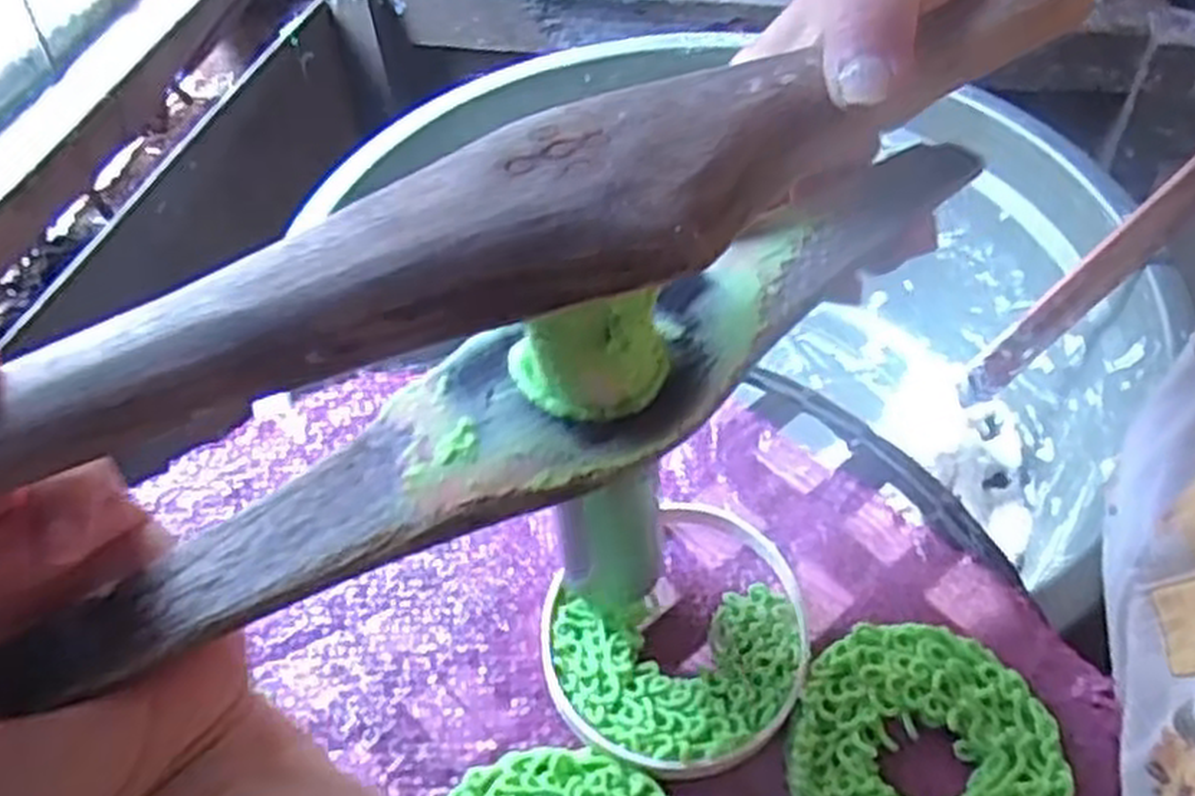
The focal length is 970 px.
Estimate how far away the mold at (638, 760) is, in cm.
31.3
